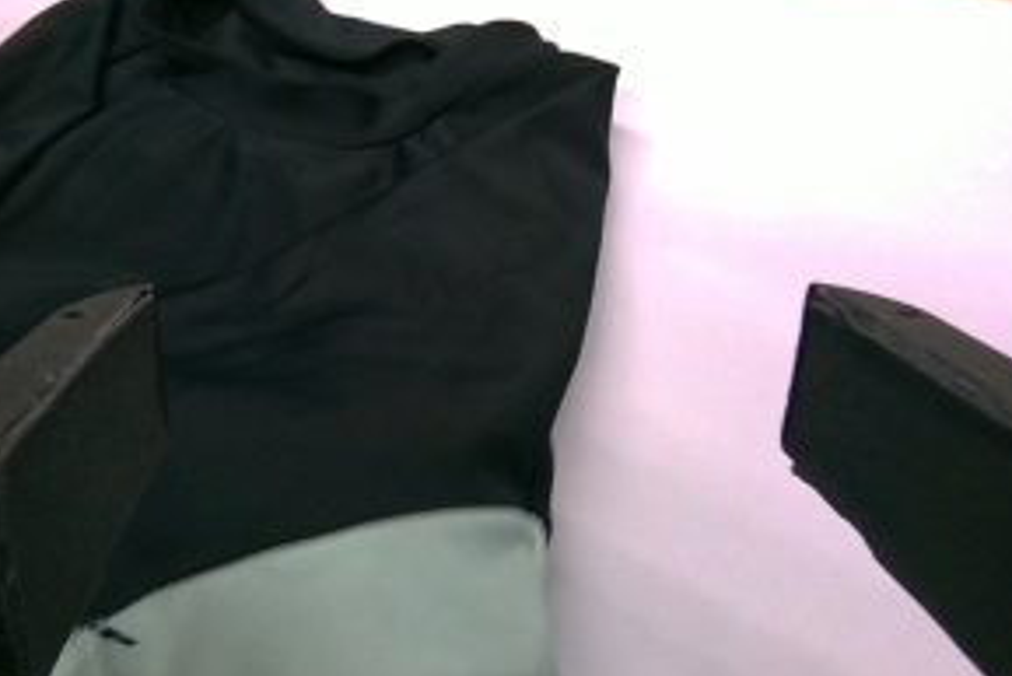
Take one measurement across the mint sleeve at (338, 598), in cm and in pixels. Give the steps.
Real size ~ 8.1 cm
Edges: (138, 598), (544, 598)
Size in pixels = 544 - 138 = 406 px
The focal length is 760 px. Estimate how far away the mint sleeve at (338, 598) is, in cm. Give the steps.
Depth = focal length * real size / size in pixels = 760 * 8.1 / 406 = 15.2 cm
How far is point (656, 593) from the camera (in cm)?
14.6
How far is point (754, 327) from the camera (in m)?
0.179
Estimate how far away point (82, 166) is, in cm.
22.3
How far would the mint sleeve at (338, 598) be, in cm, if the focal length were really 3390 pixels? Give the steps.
Depth = focal length * real size / size in pixels = 3390 * 8.1 / 406 = 67.6 cm
